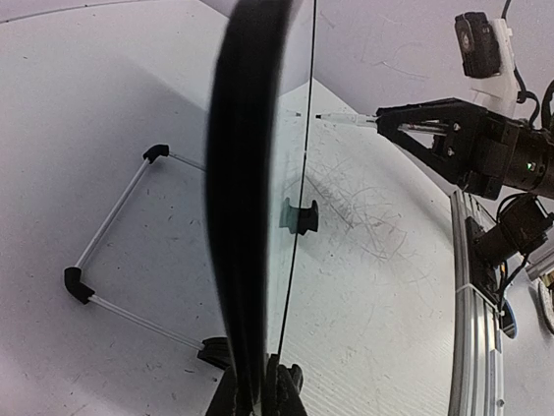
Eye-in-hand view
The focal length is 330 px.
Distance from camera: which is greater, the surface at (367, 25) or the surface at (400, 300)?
the surface at (367, 25)
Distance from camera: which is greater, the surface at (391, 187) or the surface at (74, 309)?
the surface at (391, 187)
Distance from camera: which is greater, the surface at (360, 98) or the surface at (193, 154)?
the surface at (360, 98)
